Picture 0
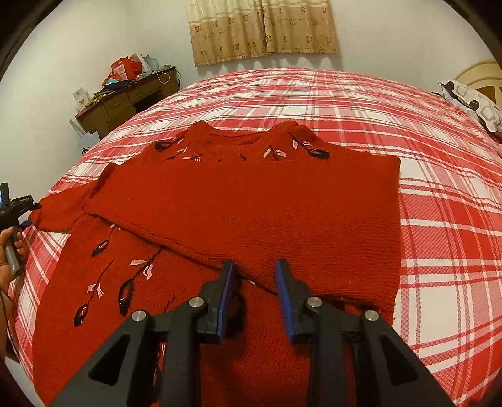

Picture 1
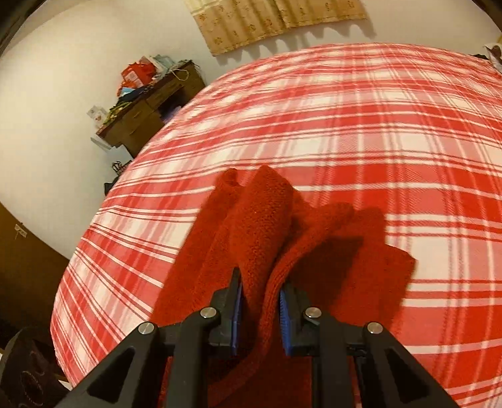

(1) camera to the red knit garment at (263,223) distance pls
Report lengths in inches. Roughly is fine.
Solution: Roughly 4 inches.
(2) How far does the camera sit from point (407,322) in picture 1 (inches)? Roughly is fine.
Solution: Roughly 4 inches from the viewpoint.
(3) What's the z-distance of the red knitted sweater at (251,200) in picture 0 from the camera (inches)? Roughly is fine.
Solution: I'd estimate 6 inches.
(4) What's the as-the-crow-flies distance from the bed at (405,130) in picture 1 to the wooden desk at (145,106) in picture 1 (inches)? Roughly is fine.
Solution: Roughly 74 inches in a straight line.
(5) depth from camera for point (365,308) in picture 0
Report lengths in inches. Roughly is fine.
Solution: Roughly 3 inches from the viewpoint.
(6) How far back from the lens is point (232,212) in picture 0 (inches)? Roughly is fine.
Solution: Estimated at 6 inches.
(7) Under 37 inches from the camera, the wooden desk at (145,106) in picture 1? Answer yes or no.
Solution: no
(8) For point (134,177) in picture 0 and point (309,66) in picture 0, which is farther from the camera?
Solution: Point (309,66) in picture 0 lies farther out.
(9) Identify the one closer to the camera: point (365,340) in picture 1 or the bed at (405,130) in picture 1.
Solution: Point (365,340) in picture 1, it seems.
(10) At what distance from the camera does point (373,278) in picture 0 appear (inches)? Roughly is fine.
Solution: Roughly 4 inches.
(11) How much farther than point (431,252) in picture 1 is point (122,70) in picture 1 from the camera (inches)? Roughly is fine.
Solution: Around 58 inches, I think.
